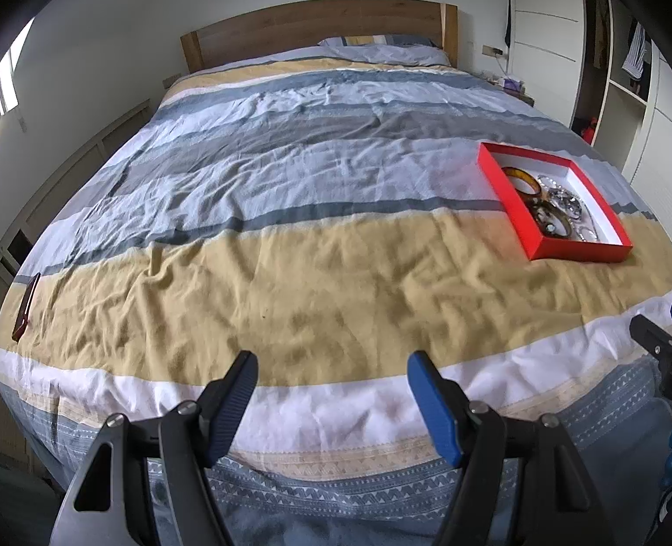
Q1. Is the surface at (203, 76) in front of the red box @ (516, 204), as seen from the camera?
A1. no

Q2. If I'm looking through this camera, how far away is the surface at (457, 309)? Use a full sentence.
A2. The surface at (457, 309) sits 0.204 metres from the camera.

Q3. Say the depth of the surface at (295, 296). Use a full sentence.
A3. The range from the camera to the surface at (295, 296) is 0.220 metres.

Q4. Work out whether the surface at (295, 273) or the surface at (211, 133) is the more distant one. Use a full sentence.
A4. Comparing the surface at (295, 273) with the surface at (211, 133), the object at greater depth is the surface at (211, 133).

